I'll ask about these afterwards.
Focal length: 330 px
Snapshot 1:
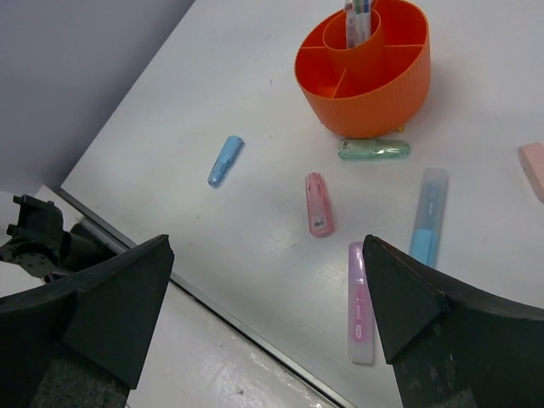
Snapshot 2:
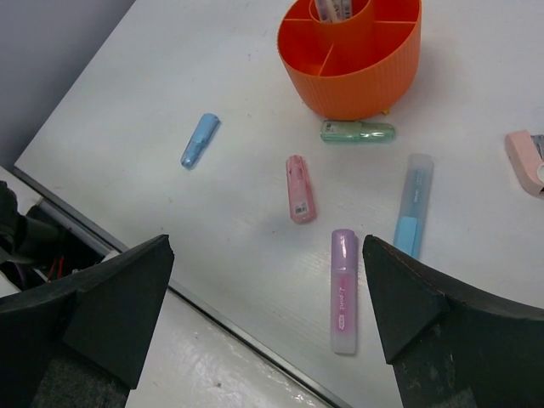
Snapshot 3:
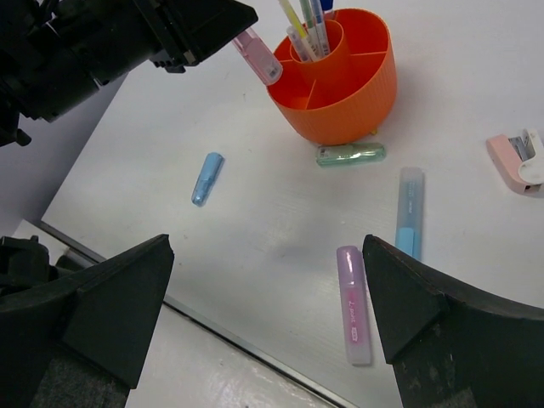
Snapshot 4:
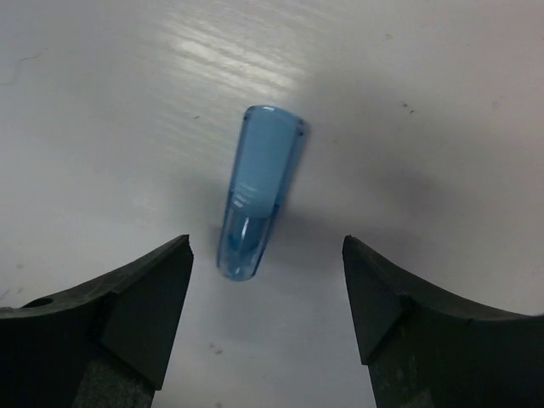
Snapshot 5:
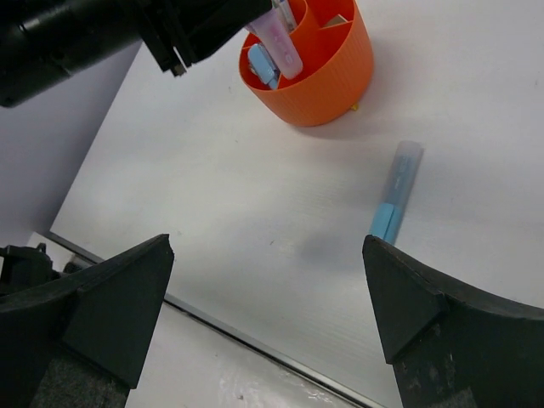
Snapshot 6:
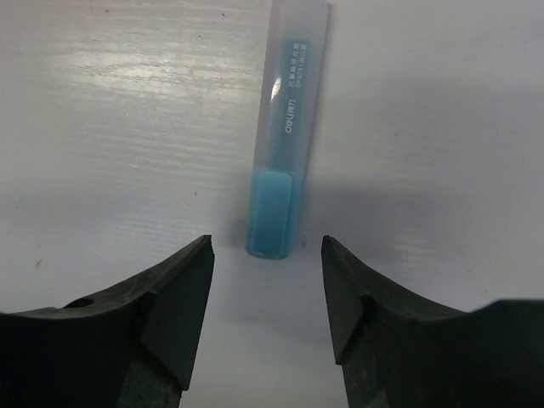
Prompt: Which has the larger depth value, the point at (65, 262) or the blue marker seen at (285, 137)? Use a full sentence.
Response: Between the point at (65, 262) and the blue marker seen at (285, 137), the more distant from the lens is the point at (65, 262).

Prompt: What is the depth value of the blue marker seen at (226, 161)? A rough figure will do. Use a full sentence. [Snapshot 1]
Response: The blue marker seen at (226, 161) sits 0.50 m from the camera.

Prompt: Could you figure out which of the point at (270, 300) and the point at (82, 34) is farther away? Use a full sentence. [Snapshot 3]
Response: Out of the point at (270, 300) and the point at (82, 34), the one further from the camera is the point at (270, 300).

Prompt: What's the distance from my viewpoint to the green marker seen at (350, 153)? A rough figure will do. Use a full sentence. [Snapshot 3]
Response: The camera's distance to the green marker seen at (350, 153) comes out to 0.41 m.

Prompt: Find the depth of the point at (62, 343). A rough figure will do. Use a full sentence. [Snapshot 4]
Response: From where the picture was taken, the point at (62, 343) is about 0.06 m away.

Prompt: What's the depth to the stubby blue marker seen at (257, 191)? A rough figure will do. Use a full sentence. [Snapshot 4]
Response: The stubby blue marker seen at (257, 191) has a depth from the camera of 0.15 m.

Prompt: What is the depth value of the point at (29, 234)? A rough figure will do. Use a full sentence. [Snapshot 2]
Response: The camera's distance to the point at (29, 234) comes out to 0.44 m.

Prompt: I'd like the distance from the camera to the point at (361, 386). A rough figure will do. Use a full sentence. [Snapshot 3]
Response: The point at (361, 386) has a depth from the camera of 0.32 m.

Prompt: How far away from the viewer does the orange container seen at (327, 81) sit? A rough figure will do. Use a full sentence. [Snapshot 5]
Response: From where the picture was taken, the orange container seen at (327, 81) is about 0.35 m away.

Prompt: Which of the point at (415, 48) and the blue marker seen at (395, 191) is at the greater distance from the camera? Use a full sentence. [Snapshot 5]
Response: Comparing how far the point at (415, 48) and the blue marker seen at (395, 191) are from the camera, the farther is the point at (415, 48).

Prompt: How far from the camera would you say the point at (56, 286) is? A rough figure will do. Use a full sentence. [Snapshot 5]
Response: The estimated depth of the point at (56, 286) from the camera is 0.09 m.

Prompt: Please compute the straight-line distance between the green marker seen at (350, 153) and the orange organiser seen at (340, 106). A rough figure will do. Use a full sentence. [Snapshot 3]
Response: The actual distance between the green marker seen at (350, 153) and the orange organiser seen at (340, 106) is close to 0.08 m.

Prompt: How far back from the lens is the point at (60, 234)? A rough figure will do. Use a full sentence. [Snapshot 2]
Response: From the look of it, the point at (60, 234) is 0.48 m from the camera.

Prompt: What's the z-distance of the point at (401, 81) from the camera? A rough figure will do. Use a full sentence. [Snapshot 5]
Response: The z-distance from the camera to the point at (401, 81) is 0.39 m.

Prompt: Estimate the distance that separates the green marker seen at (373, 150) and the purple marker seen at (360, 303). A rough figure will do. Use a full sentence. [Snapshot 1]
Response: The Euclidean distance from the green marker seen at (373, 150) to the purple marker seen at (360, 303) measures 0.18 m.

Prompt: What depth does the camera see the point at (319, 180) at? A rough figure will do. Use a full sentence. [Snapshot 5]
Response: The distance from the camera to the point at (319, 180) is 0.40 m.

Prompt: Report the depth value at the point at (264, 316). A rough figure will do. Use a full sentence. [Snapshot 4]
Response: From where the picture was taken, the point at (264, 316) is about 0.18 m away.

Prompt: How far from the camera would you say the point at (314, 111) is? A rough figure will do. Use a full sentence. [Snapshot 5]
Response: In camera coordinates, the point at (314, 111) has a depth of 0.38 m.

